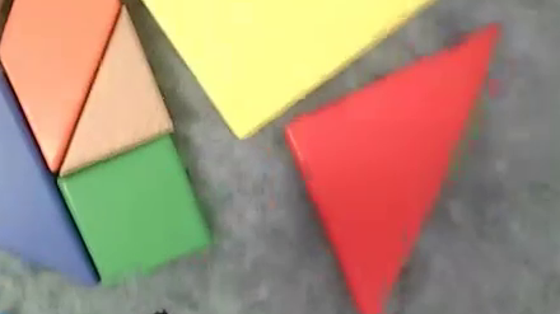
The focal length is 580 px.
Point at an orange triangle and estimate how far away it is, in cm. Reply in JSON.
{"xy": [125, 113], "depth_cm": 16.5}
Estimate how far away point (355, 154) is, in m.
0.177
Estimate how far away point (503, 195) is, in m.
0.187
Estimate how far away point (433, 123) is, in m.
0.177
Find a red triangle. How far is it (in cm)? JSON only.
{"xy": [372, 151], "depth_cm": 17.7}
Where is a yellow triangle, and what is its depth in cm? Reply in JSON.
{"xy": [264, 26], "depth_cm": 16.7}
